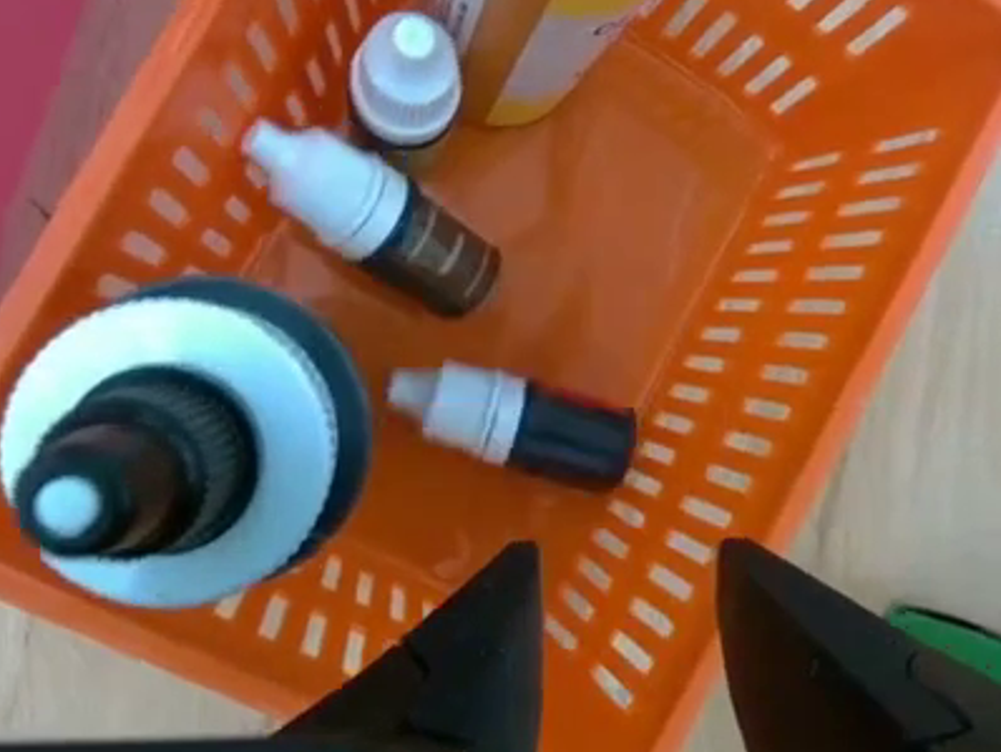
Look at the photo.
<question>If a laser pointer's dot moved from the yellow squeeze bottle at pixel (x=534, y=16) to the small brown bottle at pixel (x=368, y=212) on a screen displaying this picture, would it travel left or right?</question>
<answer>left</answer>
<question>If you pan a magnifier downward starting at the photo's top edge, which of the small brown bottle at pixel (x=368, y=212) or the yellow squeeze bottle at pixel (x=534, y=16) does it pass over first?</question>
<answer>the yellow squeeze bottle</answer>
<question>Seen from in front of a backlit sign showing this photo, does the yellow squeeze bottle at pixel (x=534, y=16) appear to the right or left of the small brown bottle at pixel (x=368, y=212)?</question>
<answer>right</answer>
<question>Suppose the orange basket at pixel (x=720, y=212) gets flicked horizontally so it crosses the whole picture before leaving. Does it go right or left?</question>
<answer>left</answer>
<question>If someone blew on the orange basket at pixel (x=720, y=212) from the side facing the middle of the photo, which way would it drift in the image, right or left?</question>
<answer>right</answer>
